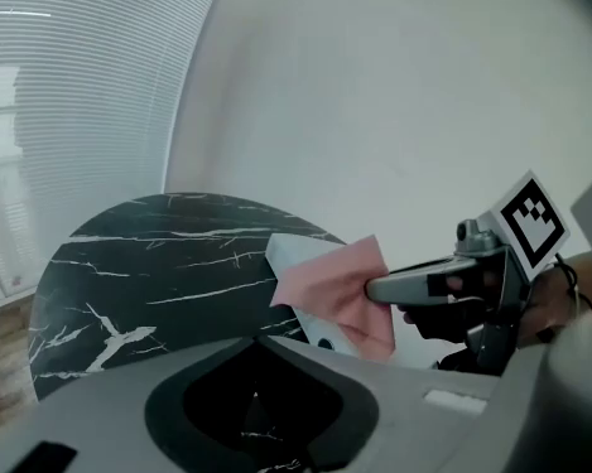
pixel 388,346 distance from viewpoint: 18 cm
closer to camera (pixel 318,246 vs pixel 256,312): pixel 256,312
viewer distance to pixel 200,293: 25 cm
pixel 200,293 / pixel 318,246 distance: 26 cm
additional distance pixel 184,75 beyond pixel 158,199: 34 cm
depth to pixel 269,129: 100 cm
